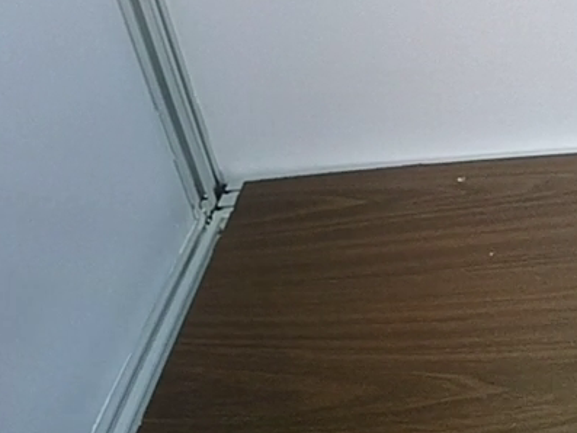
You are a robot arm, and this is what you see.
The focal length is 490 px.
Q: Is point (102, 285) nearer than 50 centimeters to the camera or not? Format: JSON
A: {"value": true}
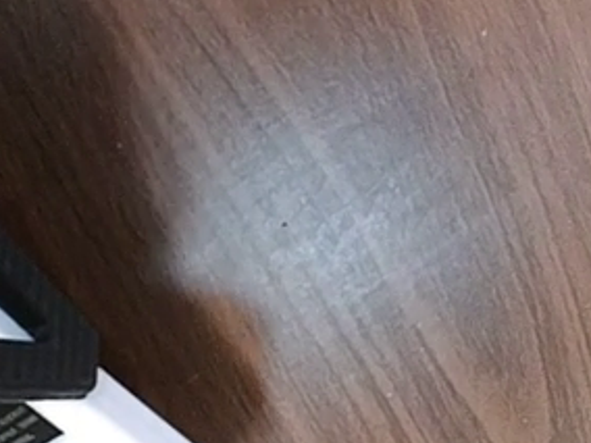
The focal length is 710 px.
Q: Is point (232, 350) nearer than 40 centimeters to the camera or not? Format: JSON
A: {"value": true}
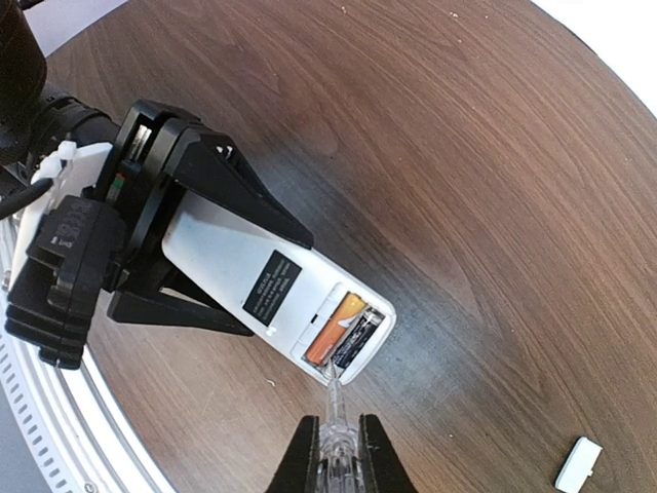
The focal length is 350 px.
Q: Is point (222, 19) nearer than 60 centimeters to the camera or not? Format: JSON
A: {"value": true}
